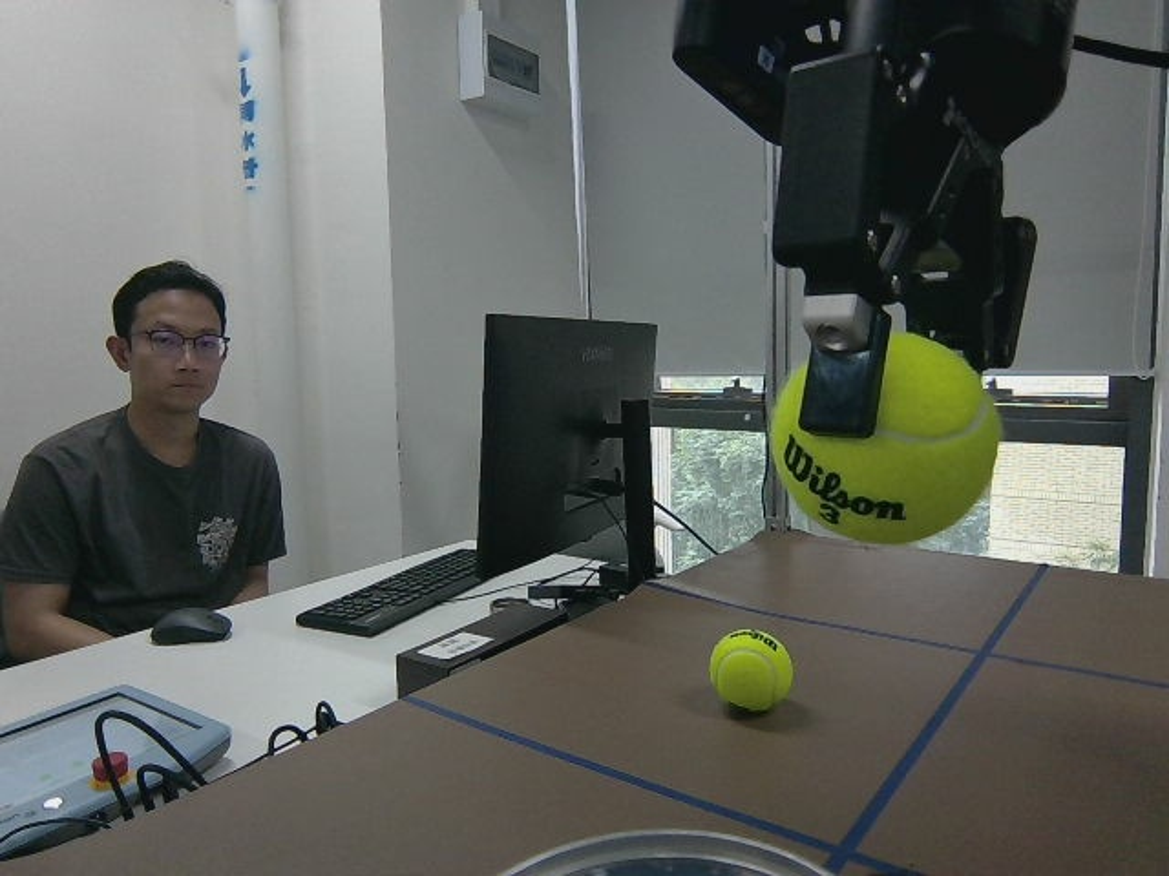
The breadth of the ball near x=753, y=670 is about 0.069 m.
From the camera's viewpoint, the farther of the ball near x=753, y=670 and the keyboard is the keyboard.
